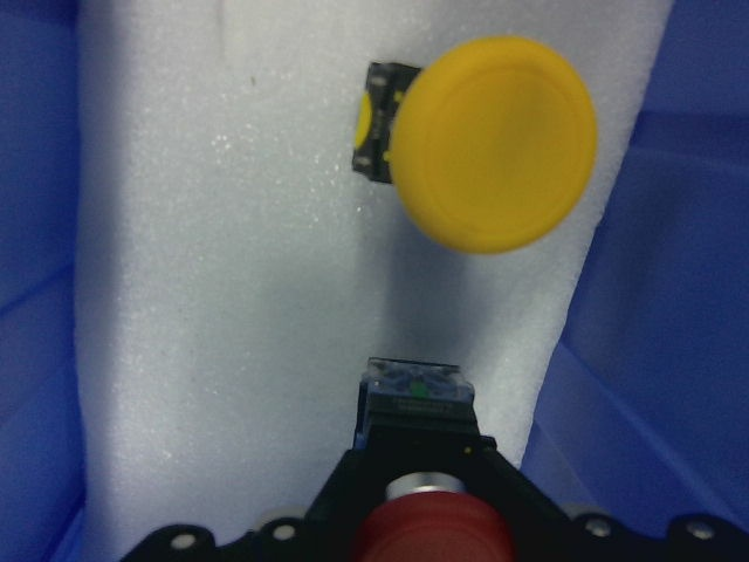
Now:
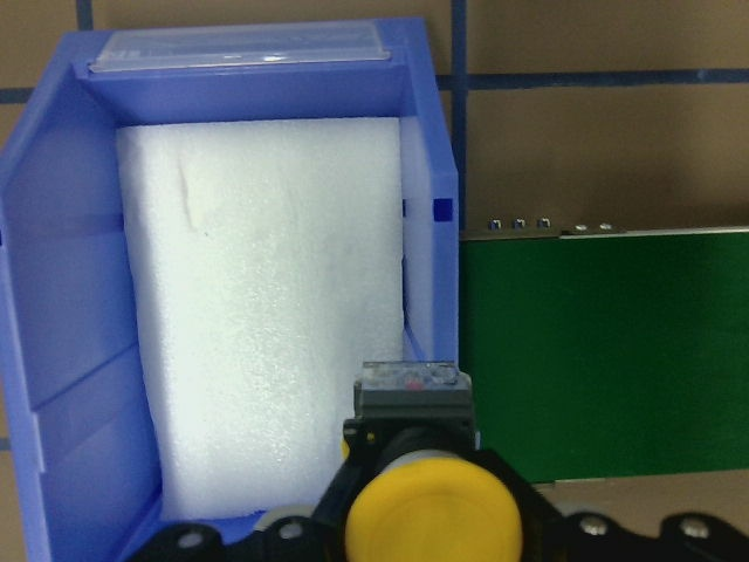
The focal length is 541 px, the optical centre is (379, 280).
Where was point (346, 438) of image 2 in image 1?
moved
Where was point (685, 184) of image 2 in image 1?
out of view
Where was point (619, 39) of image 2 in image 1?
out of view
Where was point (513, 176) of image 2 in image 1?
out of view
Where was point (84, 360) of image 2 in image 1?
out of view
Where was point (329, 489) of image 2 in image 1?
on the gripper
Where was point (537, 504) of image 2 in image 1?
on the gripper
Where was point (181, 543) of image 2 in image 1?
on the gripper
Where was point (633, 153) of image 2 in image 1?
out of view
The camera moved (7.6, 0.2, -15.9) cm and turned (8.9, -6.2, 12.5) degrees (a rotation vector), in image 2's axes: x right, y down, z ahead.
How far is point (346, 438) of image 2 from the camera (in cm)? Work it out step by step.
In image 1: it moved, so can't triangulate
Depth ≈ 16.1 cm
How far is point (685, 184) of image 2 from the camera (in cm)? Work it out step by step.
In image 1: out of view, so can't triangulate
Depth ≈ 37.3 cm
